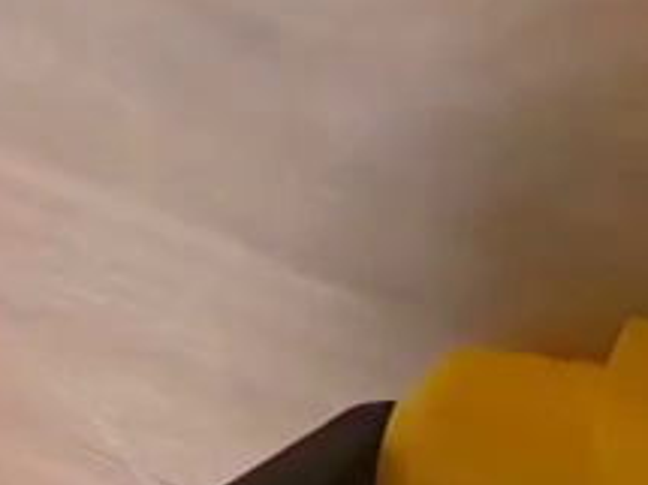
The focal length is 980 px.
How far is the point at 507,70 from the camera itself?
0.09m

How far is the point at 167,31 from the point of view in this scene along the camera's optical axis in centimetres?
10.1

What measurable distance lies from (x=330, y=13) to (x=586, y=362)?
0.04m

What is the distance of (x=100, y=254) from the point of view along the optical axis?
110 millimetres

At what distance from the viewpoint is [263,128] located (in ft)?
0.33

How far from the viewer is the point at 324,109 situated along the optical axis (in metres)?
0.10

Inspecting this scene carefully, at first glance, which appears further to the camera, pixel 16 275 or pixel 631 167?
pixel 16 275

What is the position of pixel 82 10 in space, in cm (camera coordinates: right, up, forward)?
(-2.2, 2.2, 10.4)

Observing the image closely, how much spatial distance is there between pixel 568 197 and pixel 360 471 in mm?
31

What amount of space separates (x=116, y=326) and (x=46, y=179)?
0.02 metres

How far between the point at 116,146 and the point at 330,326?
2.8cm

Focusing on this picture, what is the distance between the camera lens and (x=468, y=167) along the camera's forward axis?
0.09 m

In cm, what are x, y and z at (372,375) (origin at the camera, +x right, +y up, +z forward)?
(0.5, -1.4, 10.2)

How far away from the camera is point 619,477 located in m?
0.07

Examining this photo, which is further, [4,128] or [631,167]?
[4,128]

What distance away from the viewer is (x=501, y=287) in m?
0.09

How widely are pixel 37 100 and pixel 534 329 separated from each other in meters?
0.06

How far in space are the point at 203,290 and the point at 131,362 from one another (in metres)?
0.01

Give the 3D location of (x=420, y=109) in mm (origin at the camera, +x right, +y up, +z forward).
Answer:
(9, 13, 94)

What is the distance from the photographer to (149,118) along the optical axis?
0.342 feet

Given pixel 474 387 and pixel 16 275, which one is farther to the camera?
pixel 16 275
